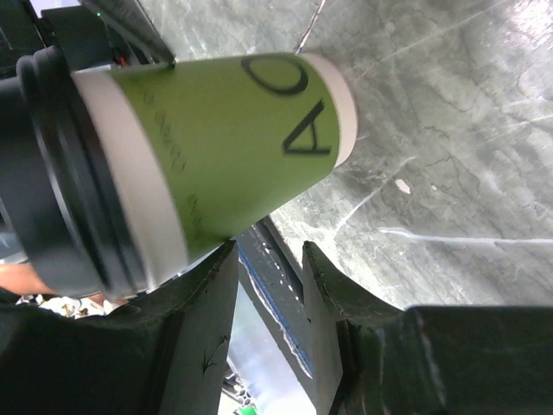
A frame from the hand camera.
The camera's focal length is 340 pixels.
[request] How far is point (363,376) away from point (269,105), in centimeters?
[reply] 10.0 cm.
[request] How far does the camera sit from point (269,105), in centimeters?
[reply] 12.8 cm.
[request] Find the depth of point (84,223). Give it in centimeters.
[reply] 9.4 cm.
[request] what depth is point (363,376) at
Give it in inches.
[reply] 2.2 in.
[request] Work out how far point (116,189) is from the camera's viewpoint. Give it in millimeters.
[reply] 95 mm.
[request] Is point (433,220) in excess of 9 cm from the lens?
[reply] Yep.
